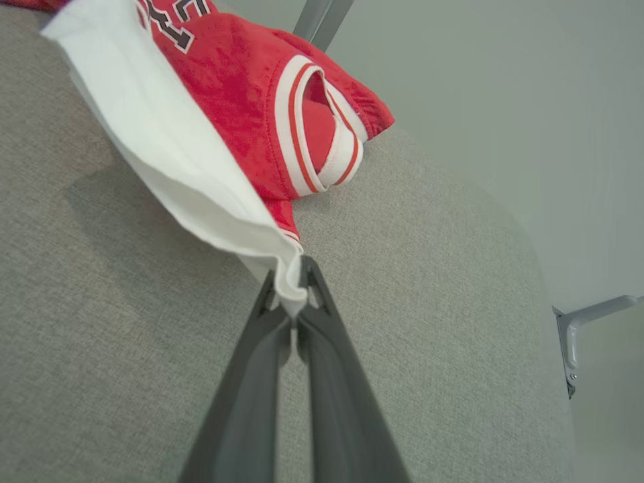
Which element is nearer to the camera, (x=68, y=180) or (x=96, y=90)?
(x=96, y=90)

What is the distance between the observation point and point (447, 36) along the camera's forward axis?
0.586m

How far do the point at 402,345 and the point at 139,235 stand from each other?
0.586 feet

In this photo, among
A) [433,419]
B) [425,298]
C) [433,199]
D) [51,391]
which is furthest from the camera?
[433,199]

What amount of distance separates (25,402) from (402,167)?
1.096 ft

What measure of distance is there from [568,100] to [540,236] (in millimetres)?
330

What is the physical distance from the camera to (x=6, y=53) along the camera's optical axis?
0.171 meters

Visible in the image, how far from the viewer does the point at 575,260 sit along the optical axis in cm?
85.5

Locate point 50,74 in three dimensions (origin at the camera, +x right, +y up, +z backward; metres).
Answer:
(-0.166, 0.103, -0.180)

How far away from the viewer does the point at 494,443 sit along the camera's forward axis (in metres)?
0.236

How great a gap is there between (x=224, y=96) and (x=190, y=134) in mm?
107

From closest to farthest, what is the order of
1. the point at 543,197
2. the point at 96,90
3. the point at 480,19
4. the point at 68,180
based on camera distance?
1. the point at 96,90
2. the point at 68,180
3. the point at 480,19
4. the point at 543,197

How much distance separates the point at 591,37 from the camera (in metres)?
0.543

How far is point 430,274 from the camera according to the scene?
0.922 feet

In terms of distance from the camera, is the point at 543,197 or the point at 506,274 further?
the point at 543,197

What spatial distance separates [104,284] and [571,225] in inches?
36.32

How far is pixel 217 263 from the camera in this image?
184mm

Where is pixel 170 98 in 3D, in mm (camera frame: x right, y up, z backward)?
(-50, 48, -105)

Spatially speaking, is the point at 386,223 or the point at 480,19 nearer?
the point at 386,223

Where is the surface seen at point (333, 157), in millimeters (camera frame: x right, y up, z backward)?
(8, 53, -210)

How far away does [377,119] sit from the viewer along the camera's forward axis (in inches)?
11.02

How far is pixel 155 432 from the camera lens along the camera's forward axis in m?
0.138

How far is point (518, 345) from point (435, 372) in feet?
0.380
